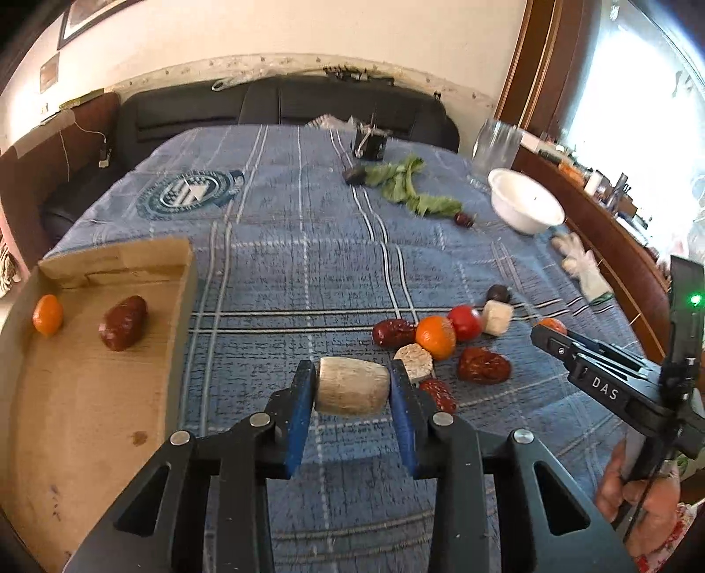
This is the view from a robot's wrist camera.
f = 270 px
Measured in 3D, the distance from the red date at (124, 323) to the tomato at (465, 323) is 25.1 centimetres.
From the camera's viewpoint, the farther of the pale beige chunk at (353, 386) and the red date at (124, 323) is the red date.
The range from the camera to the tomato at (465, 323) is 19.8 centimetres.
The camera sees the point at (370, 218) at a depth of 29.1 centimetres.
The distance from the camera to the point at (504, 116) comes out to 98.1 centimetres.
Of the point at (422, 102) and the point at (513, 388), the lower depth value goes to the point at (513, 388).
From the lens, the point at (394, 500) is about 12.3 centimetres away.
